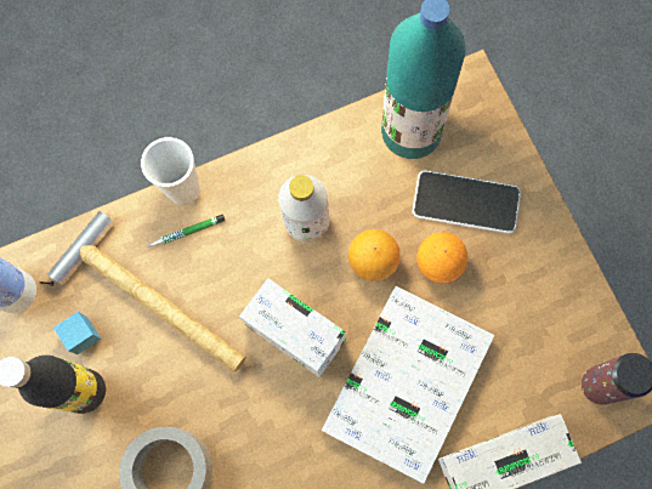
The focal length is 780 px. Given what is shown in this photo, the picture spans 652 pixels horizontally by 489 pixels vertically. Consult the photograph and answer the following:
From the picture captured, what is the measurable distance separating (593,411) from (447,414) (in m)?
0.199

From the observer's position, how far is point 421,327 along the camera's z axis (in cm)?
103.2

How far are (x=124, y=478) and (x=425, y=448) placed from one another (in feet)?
1.245

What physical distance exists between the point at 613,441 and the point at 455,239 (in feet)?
1.116

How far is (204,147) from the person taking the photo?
6.481ft

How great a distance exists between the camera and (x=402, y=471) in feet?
3.223

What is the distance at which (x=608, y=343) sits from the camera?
3.408ft

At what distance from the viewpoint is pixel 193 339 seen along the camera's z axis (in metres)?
1.035

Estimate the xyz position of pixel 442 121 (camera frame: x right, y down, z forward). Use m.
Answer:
(0.154, -0.161, 1.030)

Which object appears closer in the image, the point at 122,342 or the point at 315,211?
the point at 315,211

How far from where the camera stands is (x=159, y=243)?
1.086 meters

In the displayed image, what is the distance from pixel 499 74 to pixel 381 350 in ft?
3.937

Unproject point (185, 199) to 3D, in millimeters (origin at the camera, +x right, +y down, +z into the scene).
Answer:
(-192, -61, 1083)

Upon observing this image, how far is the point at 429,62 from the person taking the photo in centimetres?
87.6

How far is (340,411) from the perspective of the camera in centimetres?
100.5
